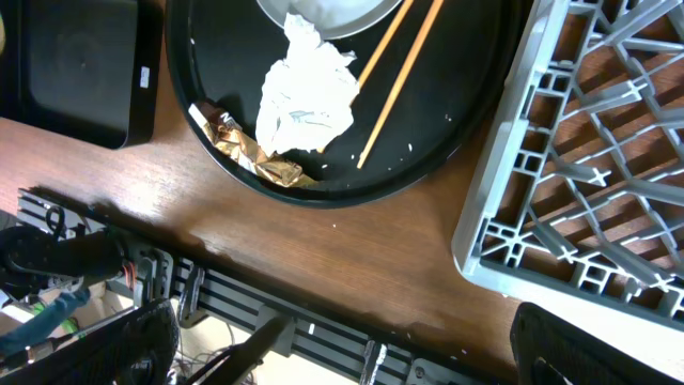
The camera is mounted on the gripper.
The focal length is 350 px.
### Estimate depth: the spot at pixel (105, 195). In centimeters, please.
~48.3 centimeters

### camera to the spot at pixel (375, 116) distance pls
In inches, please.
~13.5 inches

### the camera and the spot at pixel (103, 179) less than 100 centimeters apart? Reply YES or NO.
YES

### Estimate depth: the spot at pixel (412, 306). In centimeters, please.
~36.2 centimeters

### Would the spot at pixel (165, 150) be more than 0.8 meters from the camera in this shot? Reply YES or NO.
NO

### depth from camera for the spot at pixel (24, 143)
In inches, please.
~20.6 inches

